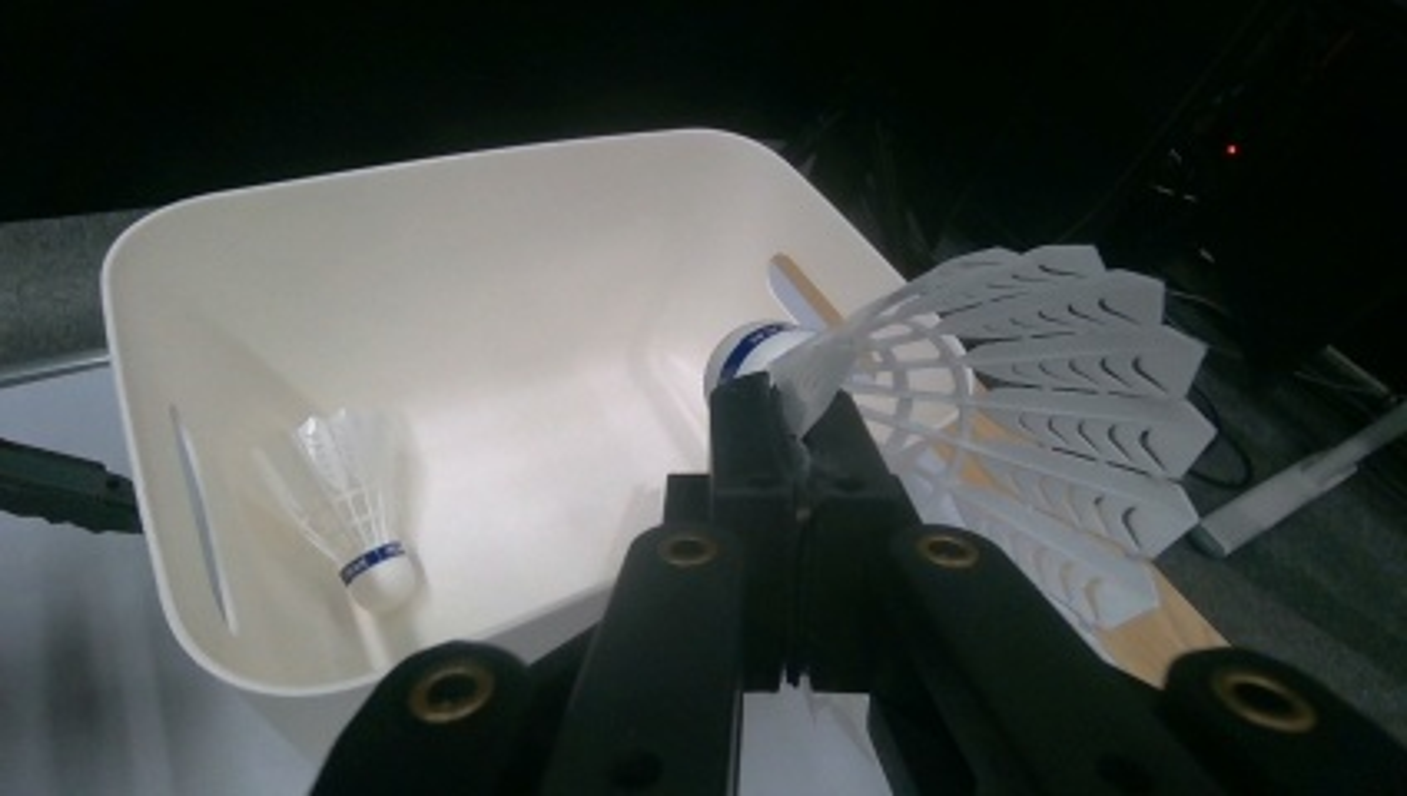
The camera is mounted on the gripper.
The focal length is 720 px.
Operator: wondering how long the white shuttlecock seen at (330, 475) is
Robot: It comes to about 0.077 meters.
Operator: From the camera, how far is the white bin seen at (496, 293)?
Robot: That's 0.340 meters.
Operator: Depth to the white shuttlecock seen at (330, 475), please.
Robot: 0.291 meters, roughly.
